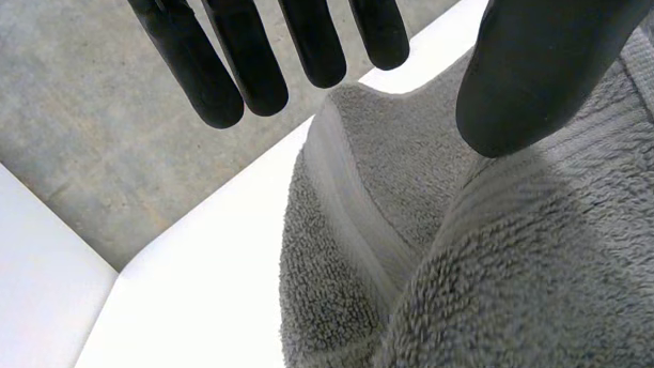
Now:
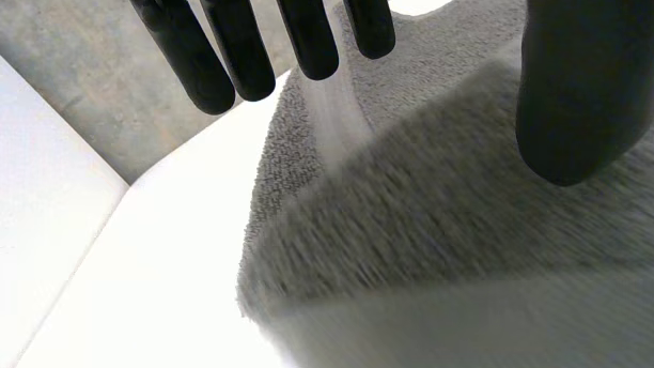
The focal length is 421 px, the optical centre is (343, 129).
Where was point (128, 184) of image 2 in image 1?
[117, 271]
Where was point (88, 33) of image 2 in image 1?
[76, 121]
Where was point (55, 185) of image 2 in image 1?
[42, 282]
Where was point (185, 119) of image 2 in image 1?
[175, 199]
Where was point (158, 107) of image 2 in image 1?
[147, 189]
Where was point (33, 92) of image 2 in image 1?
[18, 183]
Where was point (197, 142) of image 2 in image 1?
[189, 222]
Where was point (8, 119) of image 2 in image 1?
out of view
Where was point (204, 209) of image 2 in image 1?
[209, 298]
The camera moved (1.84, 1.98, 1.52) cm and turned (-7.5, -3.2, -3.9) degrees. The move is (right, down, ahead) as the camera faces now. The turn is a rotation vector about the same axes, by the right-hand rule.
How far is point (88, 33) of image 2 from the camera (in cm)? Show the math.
In image 1: (76, 121)
Lens distortion: small
With the camera's turn undone = (76, 121) rotated by (7.5, 3.2, 3.9) degrees = (108, 50)
Parallax in x = 108 - 88 = 20 px
Pixels from centre = 108 - 343 = -235 px
Depth = (focal length * move right - pixels from centre * move ahead) / parallax = (421 * 1.84 - (-235) * 1.52) / 20 = (774.64 - (-357.2)) / 20 = 1131.84 / 20 = 56.6 cm
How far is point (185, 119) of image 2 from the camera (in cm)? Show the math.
In image 1: (175, 199)
Lens distortion: small
With the camera's turn undone = (175, 199) rotated by (7.5, 3.2, 3.9) degrees = (201, 132)
Parallax in x = 201 - 185 = 16 px
Pixels from centre = 201 - 343 = -142 px
Depth = (focal length * move right - pixels from centre * move ahead) / parallax = (421 * 1.84 - (-142) * 1.52) / 16 = (774.64 - (-215.84)) / 16 = 990.48 / 16 = 61.9 cm
